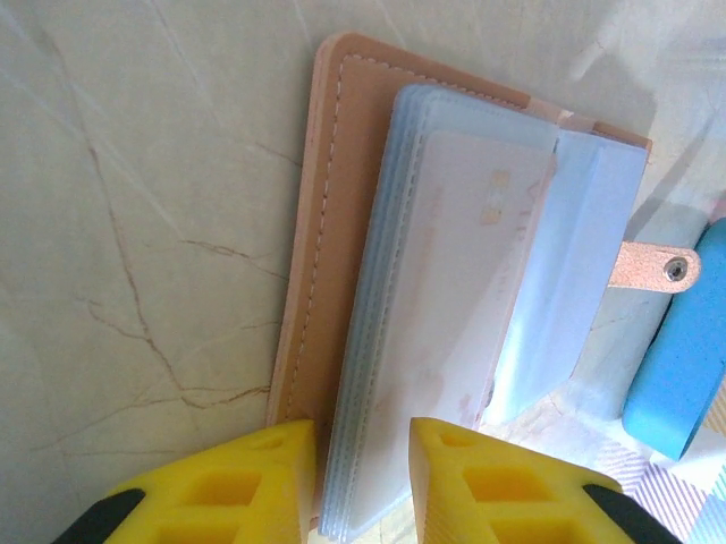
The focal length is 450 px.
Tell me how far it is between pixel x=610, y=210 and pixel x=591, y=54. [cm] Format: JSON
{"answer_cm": 5.2}

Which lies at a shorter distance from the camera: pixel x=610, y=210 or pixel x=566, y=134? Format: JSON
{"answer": "pixel x=566, y=134"}

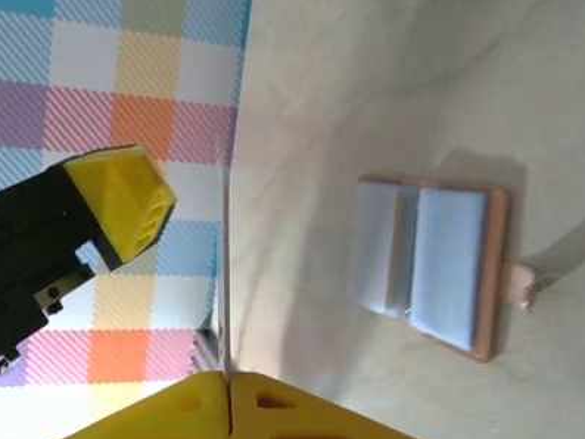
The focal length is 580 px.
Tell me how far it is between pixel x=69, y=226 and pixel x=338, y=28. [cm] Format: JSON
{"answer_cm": 35.7}

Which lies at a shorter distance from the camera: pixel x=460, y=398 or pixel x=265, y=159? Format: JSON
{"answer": "pixel x=460, y=398"}

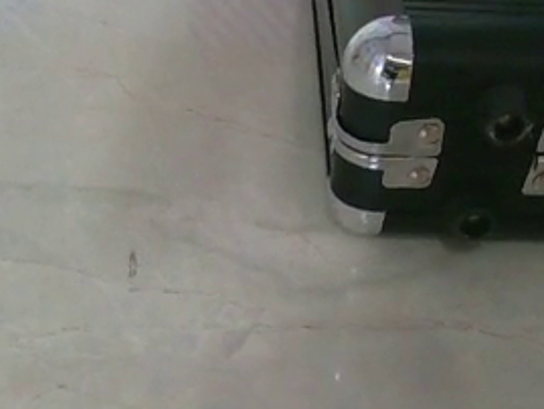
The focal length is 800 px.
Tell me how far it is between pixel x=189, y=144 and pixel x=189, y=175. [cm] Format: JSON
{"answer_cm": 1.6}

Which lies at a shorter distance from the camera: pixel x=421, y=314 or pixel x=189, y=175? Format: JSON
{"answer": "pixel x=421, y=314"}

